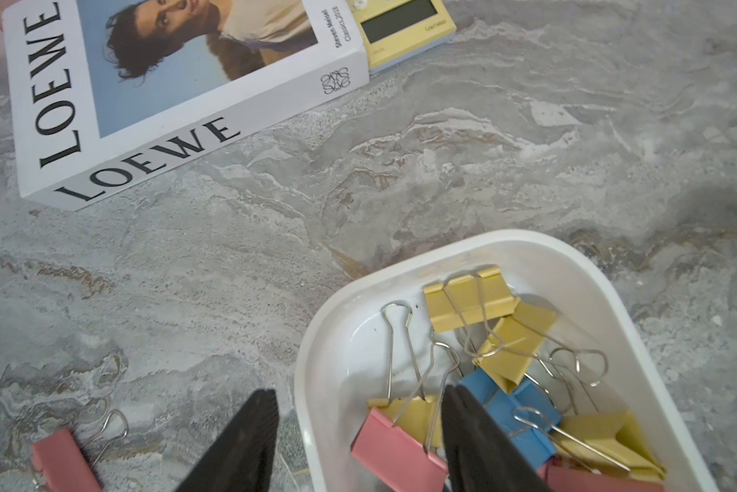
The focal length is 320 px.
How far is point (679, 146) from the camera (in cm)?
22.4
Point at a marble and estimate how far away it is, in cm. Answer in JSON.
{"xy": [613, 113], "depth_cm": 23.5}
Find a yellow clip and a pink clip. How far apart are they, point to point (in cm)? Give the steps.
Yellow clip: pixel (470, 288), depth ≈ 19.9 cm
Pink clip: pixel (388, 451), depth ≈ 17.7 cm
Gap across the image ≈ 9.6 cm
Depth gap = 19.9 - 17.7 = 2.2 cm
Total distance = √(gap across the image² + depth gap²) = √(9.6² + 2.2²) = 9.8 cm
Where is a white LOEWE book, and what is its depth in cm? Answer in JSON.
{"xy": [184, 46], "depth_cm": 24.1}
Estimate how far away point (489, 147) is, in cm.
23.9
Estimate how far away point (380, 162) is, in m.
0.246
